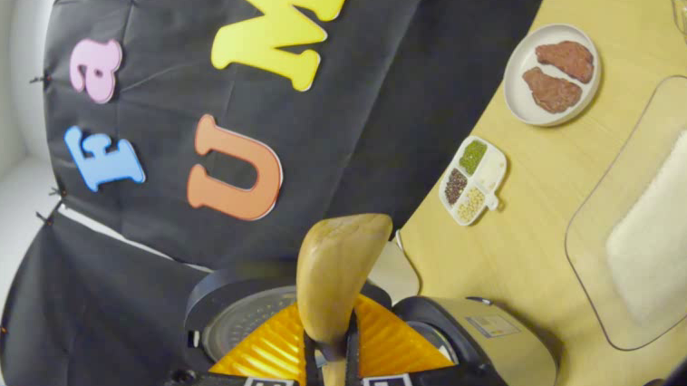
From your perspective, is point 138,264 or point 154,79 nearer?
point 154,79

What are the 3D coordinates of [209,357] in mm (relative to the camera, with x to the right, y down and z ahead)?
(-137, 201, 237)

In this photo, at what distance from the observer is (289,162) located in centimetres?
77.2

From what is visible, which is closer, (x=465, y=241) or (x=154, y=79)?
(x=465, y=241)

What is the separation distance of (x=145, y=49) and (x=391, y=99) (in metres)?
0.693

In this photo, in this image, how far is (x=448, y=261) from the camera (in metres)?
0.568

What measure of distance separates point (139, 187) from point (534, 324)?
1084mm

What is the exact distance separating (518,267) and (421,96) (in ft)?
1.649

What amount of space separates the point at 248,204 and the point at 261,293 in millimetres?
649

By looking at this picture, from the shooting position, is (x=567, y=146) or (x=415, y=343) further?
(x=567, y=146)

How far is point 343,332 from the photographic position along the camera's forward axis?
10.4 centimetres

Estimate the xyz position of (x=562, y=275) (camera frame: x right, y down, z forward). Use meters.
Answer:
(0.296, 0.128, 0.290)

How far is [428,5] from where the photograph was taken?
0.526 metres

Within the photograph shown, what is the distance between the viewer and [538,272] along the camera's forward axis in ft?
1.102

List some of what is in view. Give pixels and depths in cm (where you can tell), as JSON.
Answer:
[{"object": "clear rice tray", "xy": [667, 220]}, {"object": "small divided dish", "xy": [474, 180], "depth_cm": 54.7}]

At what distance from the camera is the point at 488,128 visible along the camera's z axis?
1.825ft

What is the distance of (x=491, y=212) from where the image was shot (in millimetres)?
486

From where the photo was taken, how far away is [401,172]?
2.590ft
